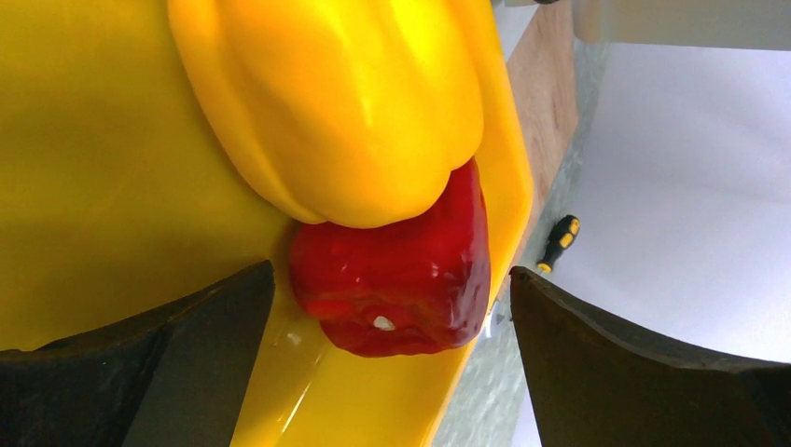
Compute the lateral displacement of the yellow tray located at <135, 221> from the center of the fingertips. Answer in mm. Roughly 70 mm to the left.
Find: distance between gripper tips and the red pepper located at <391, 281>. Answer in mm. 21 mm from the fingertips.
